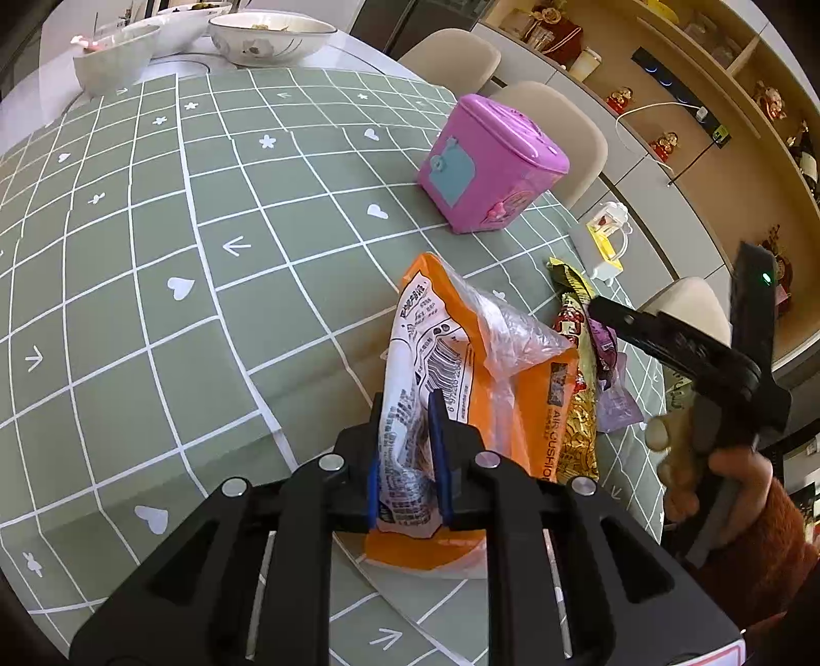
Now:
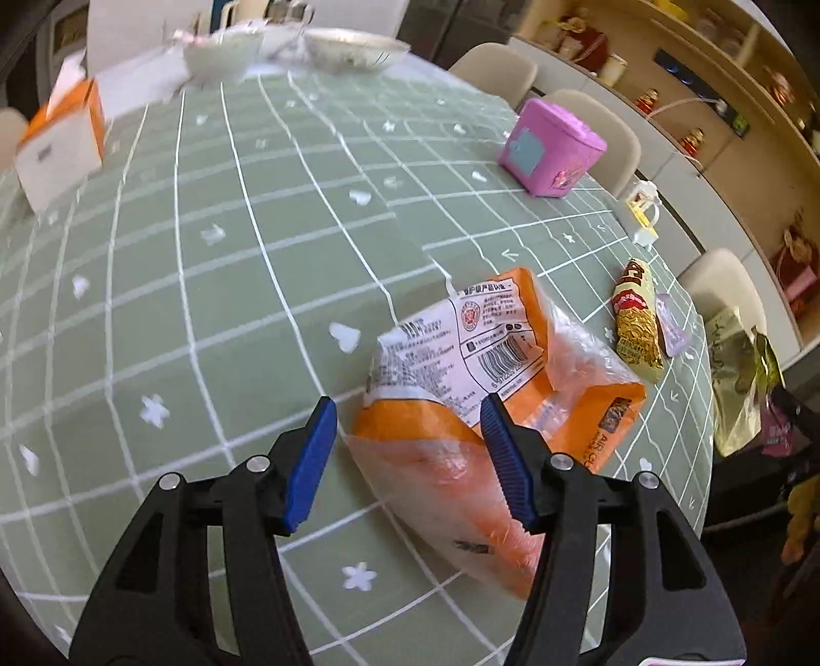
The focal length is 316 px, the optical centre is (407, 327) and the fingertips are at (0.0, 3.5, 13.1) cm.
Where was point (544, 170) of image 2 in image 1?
[473, 199]
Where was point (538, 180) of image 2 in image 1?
[464, 213]
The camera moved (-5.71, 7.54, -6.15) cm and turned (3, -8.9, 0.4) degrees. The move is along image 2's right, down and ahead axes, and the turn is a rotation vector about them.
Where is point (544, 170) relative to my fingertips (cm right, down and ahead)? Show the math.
In image 1: (473, 199)
Lens distortion: too large to triangulate
Depth ~ 26.3 cm
Right of the camera ~ 13.5 cm
Down from the camera ~ -15.5 cm
Offset = (right, down, depth) - fingertips = (13.5, -15.5, 26.3) - (0.0, 3.5, 13.1) = (13.5, -19.0, 13.2) cm
Between the fingers? no
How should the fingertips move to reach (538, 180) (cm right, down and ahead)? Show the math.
In image 1: (464, 213)
Lens distortion: too large to triangulate
Depth ~ 27.4 cm
Right of the camera ~ 13.2 cm
Down from the camera ~ -14.8 cm
Offset = (right, down, depth) - fingertips = (13.2, -14.8, 27.4) - (0.0, 3.5, 13.1) = (13.2, -18.3, 14.3) cm
Between the fingers? no
